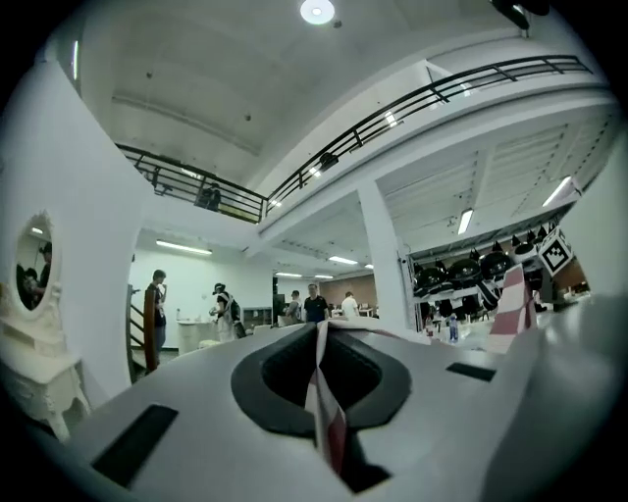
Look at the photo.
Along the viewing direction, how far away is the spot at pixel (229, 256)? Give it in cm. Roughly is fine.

360 centimeters

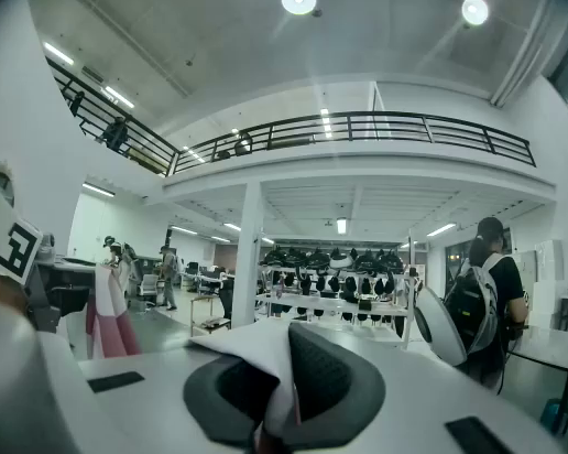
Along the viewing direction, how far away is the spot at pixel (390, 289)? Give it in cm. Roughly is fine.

205 centimeters

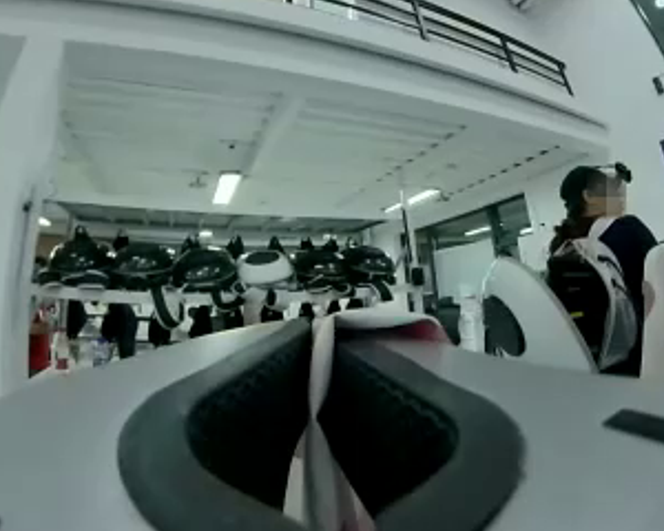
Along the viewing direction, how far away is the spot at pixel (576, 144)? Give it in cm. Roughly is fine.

316 centimeters

